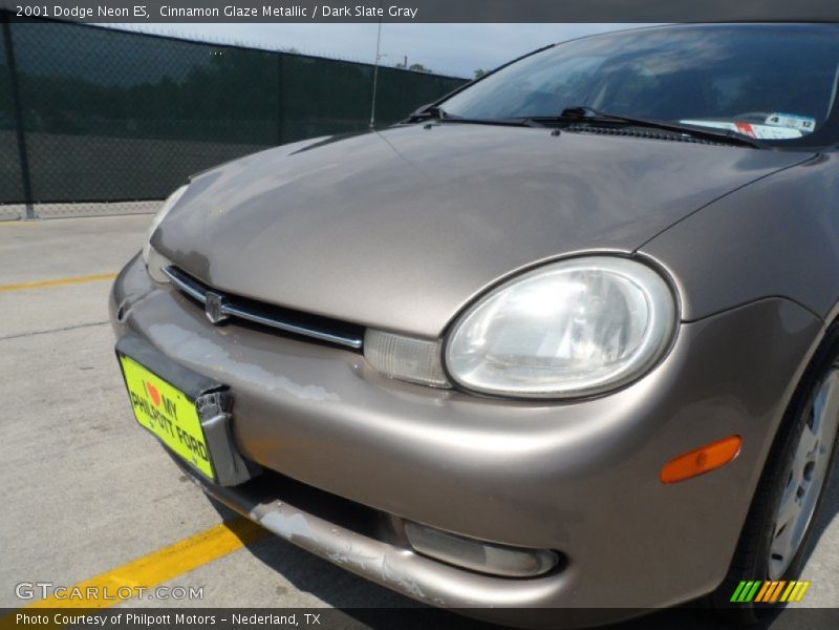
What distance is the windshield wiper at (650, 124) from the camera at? In camera coordinates, the windshield wiper at (650, 124) has a depth of 2.02 m.
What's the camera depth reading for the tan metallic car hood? The camera is separated from the tan metallic car hood by 1.69 m.
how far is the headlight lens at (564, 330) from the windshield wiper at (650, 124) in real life The vector from the windshield wiper at (650, 124) to the headlight lens at (564, 330) has a length of 0.68 m.
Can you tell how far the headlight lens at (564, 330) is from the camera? The camera sees the headlight lens at (564, 330) at a depth of 1.51 m.
